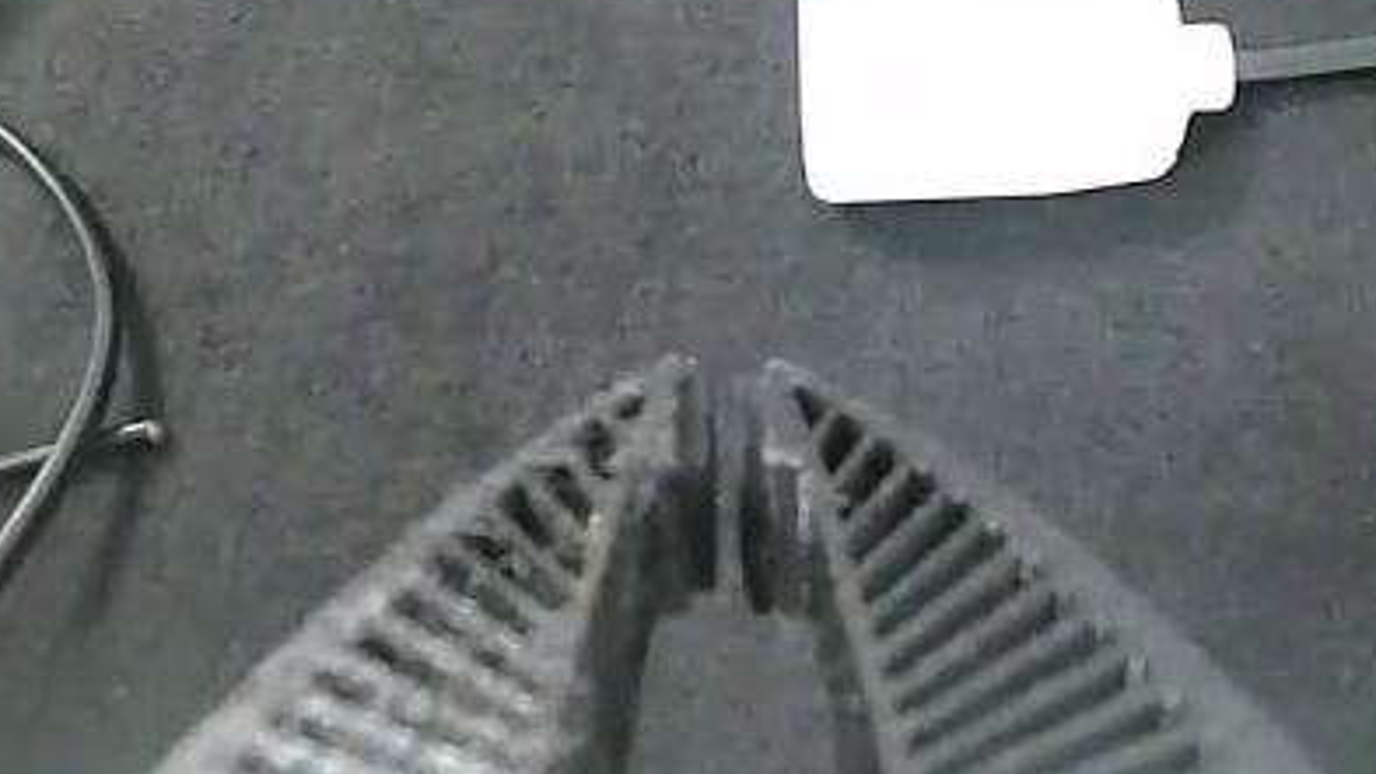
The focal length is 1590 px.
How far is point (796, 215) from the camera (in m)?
0.21
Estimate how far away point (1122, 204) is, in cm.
20.6
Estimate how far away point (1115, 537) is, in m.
0.19
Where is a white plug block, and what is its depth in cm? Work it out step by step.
Position in the image: (964, 68)
Edges: (803, 75), (1234, 59)
Size in the image = √((1234 − 803)² + (75 − 59)²) = 431 px
Real size ≈ 5.4 cm
Distance = focal length × real size / size in the image = 1590 × 5.4 / 431 = 19.9 cm
